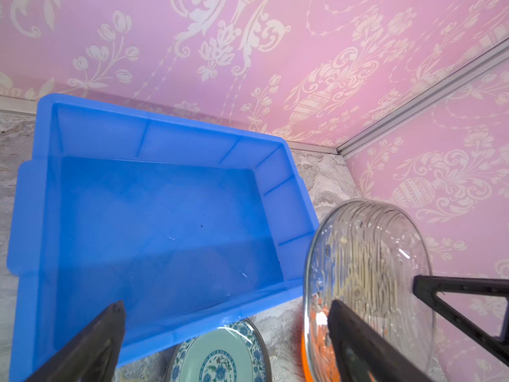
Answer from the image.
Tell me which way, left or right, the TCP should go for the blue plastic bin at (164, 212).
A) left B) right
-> A
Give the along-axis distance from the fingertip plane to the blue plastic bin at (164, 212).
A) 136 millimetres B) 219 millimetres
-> B
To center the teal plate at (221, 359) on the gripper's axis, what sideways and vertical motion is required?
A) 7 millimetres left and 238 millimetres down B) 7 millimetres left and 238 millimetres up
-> A
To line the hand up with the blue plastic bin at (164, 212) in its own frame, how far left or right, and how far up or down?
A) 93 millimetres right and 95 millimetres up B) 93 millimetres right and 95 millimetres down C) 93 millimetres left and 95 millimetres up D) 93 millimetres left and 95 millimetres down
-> D
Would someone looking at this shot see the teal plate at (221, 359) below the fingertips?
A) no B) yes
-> B
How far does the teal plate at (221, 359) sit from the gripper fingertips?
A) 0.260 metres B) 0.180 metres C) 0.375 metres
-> A
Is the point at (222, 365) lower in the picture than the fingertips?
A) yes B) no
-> A
